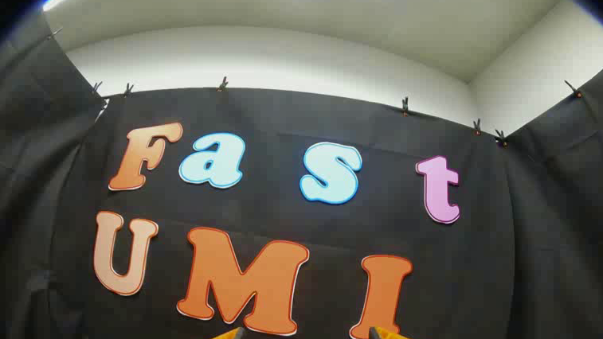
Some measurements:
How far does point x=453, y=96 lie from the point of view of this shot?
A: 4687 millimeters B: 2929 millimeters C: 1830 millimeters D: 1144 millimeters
C
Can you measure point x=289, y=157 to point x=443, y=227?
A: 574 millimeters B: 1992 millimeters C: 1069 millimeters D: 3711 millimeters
A
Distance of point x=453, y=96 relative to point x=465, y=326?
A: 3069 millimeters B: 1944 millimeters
B
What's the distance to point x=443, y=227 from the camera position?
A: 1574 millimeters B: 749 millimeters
B
